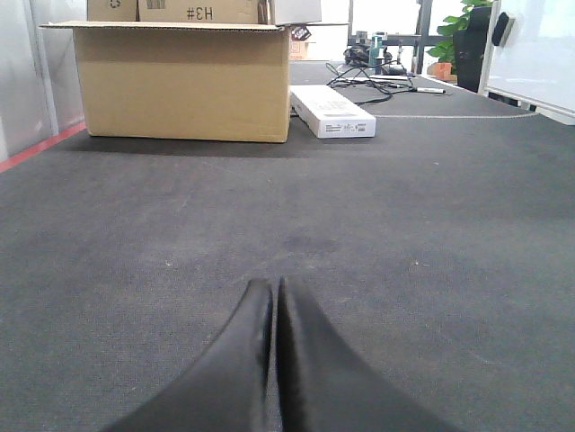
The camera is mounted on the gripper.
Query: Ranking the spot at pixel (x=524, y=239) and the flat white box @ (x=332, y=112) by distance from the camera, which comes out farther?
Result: The flat white box @ (x=332, y=112)
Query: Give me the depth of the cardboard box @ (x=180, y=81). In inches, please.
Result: About 37.7 inches
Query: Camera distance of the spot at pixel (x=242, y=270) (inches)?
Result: About 19.2 inches
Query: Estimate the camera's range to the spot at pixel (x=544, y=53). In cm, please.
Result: About 137.8 centimeters
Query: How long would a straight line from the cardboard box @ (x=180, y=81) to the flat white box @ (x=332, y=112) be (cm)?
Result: About 37.6 centimeters
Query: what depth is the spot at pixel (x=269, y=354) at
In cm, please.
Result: About 10.0 centimeters
